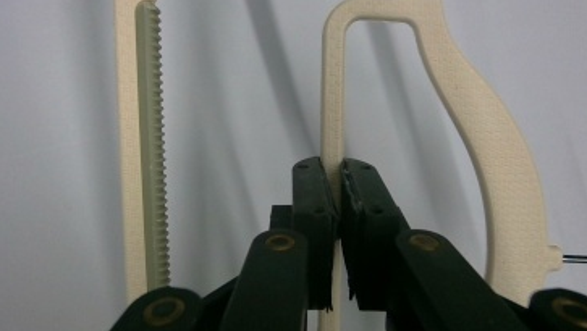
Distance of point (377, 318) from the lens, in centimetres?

15.6

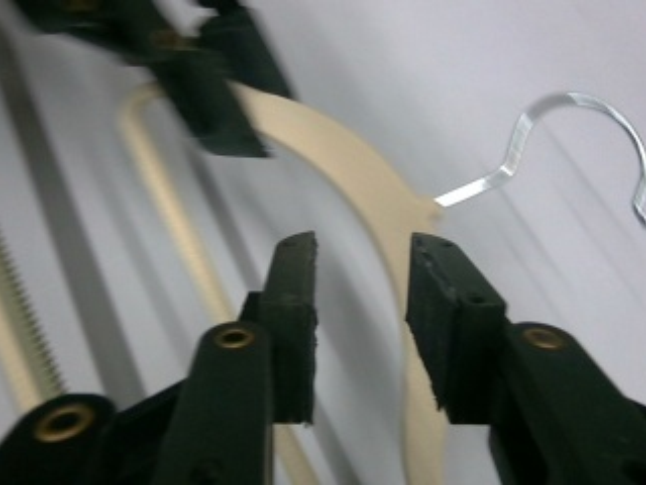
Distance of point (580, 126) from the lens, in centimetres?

20.9

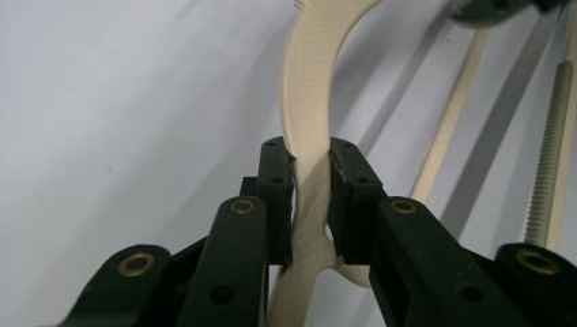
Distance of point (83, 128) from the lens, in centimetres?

12.9

